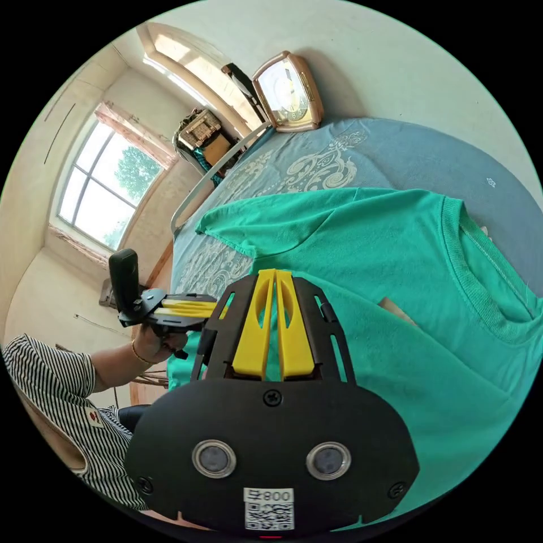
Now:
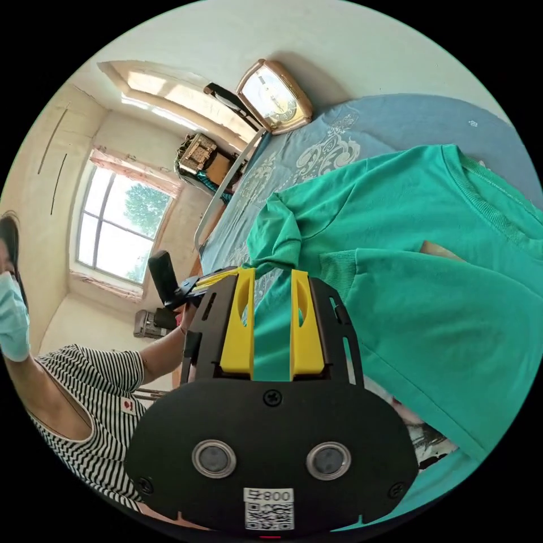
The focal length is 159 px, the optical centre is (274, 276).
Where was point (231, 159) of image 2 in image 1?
[232, 143]
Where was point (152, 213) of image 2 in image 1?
[142, 178]
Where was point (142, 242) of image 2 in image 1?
[124, 208]
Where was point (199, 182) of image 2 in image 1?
[193, 159]
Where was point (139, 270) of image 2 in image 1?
[116, 235]
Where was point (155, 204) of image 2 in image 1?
[148, 169]
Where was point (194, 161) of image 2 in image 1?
[194, 137]
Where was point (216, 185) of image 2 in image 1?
[210, 165]
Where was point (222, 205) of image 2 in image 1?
[209, 189]
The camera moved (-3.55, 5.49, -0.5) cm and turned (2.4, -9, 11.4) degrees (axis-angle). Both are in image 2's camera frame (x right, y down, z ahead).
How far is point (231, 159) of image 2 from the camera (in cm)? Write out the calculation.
Match in image 1: (232, 143)
Lens distortion: too large to triangulate
Depth ≈ 240.9 cm
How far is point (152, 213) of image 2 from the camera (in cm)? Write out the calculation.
Match in image 1: (142, 178)
Lens distortion: too large to triangulate
Depth ≈ 299.6 cm
